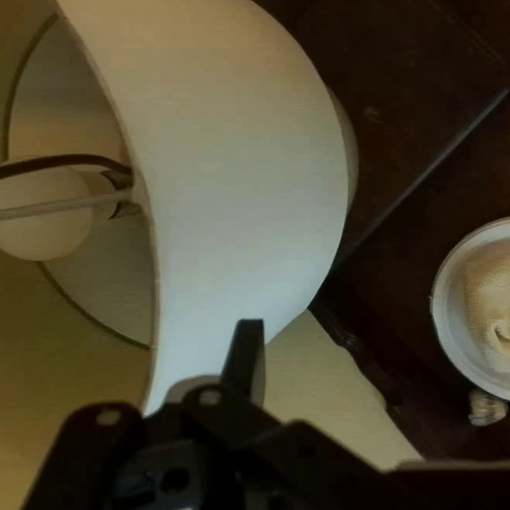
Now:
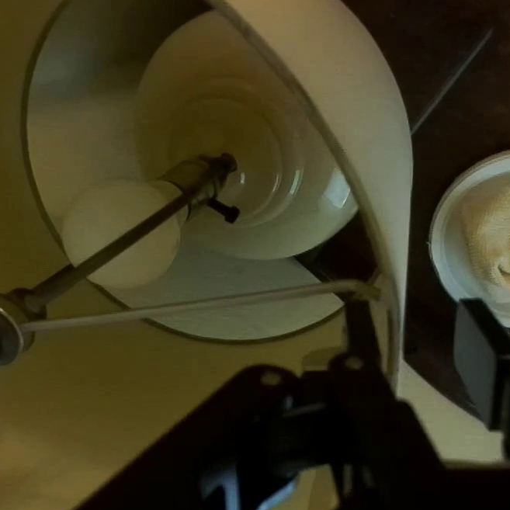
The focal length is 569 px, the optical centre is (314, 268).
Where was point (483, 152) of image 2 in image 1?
[496, 214]
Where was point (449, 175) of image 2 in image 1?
[460, 233]
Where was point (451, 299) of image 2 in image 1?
[447, 358]
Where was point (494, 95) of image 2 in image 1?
out of view
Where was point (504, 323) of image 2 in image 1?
[499, 393]
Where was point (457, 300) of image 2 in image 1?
[453, 360]
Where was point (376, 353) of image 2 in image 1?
on the gripper
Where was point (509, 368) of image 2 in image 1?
on the gripper
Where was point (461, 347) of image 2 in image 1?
on the gripper
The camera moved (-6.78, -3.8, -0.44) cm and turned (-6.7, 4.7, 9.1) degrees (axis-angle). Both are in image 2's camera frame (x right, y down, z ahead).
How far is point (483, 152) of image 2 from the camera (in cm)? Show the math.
Match in image 1: (496, 214)
Lens distortion: small
With the camera's turn undone = (496, 214) rotated by (6.7, -4.7, -9.1) degrees = (433, 123)
Disparity in x = 433 − 483 = -50 px
Pixels from centre = 433 − 314 = 119 px
Depth = (focal length × move right − pixels from centre × move ahead) / disparity = (569 × (-6.78) − 119 × (-0.44)) / (-50) = (-3857.82 − (-52.36)) / (-50) = -3805.46 / (-50) = 76.1 cm
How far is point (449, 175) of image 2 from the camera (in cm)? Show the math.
Match in image 1: (460, 233)
Lens distortion: small
With the camera's turn undone = (460, 233) rotated by (6.7, -4.7, -9.1) degrees = (401, 148)
Disparity in x = 401 − 449 = -48 px
Pixels from centre = 401 − 314 = 87 px
Depth = (focal length × move right − pixels from centre × move ahead) / disparity = (569 × (-6.78) − 87 × (-0.44)) / (-48) = (-3857.82 − (-38.28)) / (-48) = -3819.54 / (-48) = 79.6 cm
